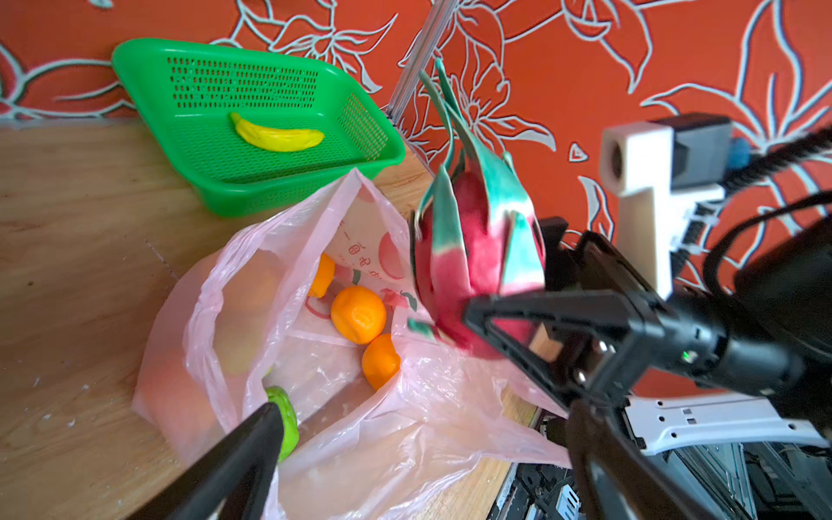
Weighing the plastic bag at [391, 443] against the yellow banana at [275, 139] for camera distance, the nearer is the plastic bag.
